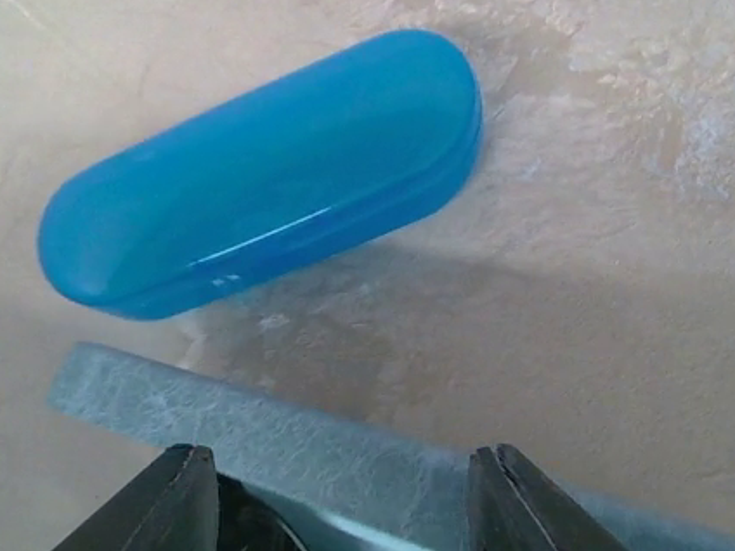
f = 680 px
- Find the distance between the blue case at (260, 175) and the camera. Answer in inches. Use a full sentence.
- Seen from the camera, the blue case at (260, 175) lies at a depth of 8.4 inches.
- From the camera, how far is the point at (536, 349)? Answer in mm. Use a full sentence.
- The point at (536, 349) is at a depth of 209 millimeters.
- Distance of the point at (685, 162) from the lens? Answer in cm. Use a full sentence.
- The point at (685, 162) sits 21.4 centimeters from the camera.
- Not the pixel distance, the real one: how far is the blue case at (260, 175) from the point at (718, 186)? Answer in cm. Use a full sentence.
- The real-world distance between the blue case at (260, 175) and the point at (718, 186) is approximately 14.0 centimeters.
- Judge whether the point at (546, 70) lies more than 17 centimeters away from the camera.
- Yes
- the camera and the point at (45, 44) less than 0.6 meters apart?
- Yes
